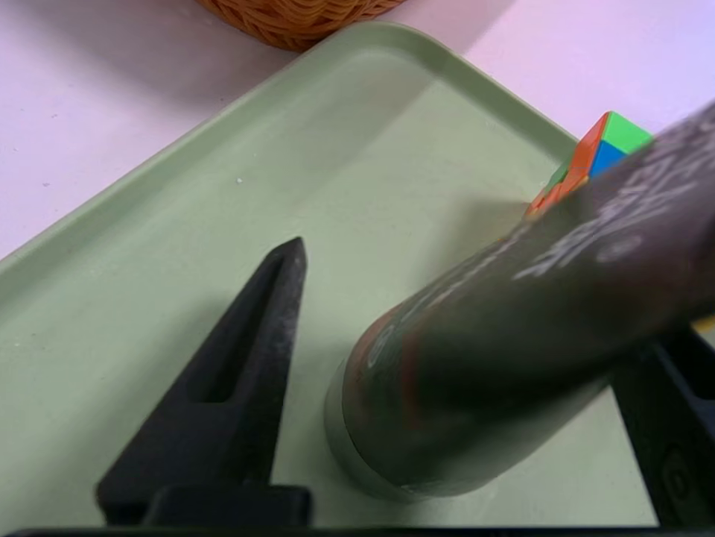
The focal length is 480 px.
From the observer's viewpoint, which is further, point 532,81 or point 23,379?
point 532,81

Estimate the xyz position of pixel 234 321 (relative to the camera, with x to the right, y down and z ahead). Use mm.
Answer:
(-23, 10, 92)

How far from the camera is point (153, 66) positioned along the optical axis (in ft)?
0.636

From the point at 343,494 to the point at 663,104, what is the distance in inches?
11.60

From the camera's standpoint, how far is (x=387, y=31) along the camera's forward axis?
0.730ft

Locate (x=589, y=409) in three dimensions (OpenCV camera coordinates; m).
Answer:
(0.083, 0.050, 0.164)

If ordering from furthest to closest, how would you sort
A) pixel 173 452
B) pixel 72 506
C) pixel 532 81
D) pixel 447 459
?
pixel 532 81 > pixel 72 506 > pixel 447 459 > pixel 173 452

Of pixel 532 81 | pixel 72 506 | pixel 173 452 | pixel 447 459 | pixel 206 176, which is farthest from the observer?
pixel 532 81

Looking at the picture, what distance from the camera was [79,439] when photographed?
12.6 cm

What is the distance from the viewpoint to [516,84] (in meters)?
0.251

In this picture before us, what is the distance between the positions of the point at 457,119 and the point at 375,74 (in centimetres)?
4.3

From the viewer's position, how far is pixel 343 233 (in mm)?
175

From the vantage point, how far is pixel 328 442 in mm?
139

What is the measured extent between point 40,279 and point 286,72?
11.4 cm

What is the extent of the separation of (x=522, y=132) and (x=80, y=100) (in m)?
0.182

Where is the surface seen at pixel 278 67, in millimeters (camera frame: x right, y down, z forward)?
(-33, -86, 209)

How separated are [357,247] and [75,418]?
9.7 cm

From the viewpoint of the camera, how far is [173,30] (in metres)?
0.206

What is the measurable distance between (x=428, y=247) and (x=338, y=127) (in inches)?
2.49

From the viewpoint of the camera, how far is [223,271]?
15.7cm

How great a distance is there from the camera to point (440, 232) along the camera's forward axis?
0.611 ft

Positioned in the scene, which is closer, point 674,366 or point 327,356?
point 674,366
